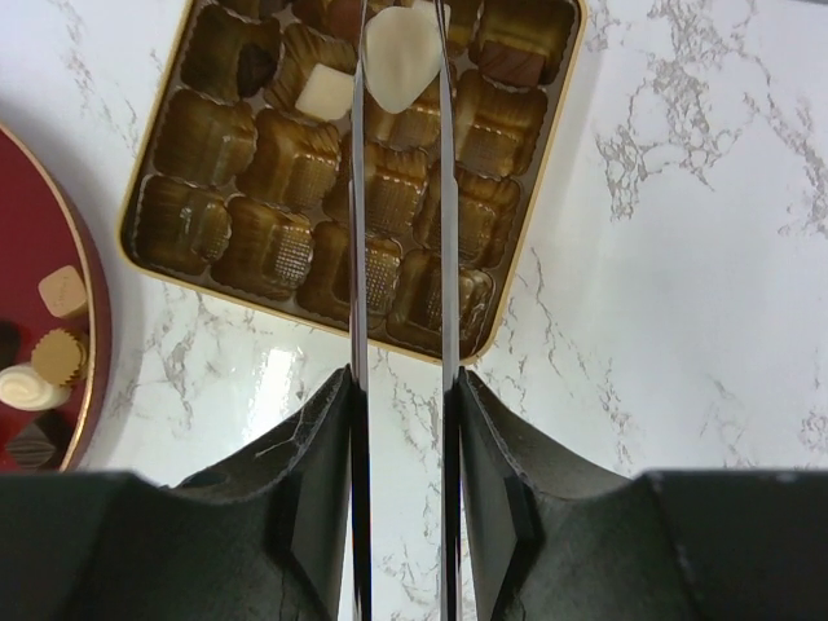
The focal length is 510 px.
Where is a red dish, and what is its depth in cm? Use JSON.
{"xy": [44, 236], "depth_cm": 29.0}
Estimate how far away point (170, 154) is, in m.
0.24
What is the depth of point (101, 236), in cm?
29.2
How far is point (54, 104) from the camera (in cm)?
29.7
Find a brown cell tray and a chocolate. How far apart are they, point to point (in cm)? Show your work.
Brown cell tray: pixel (234, 216), depth ≈ 23.9 cm
Chocolate: pixel (510, 65), depth ≈ 25.6 cm
Difference in the image plane ≈ 15.6 cm
Depth difference = 25.6 − 23.9 = 1.7 cm
Straight-line distance = √(difference in the image plane² + depth difference²) = √(15.6² + 1.7²) = 15.7 cm
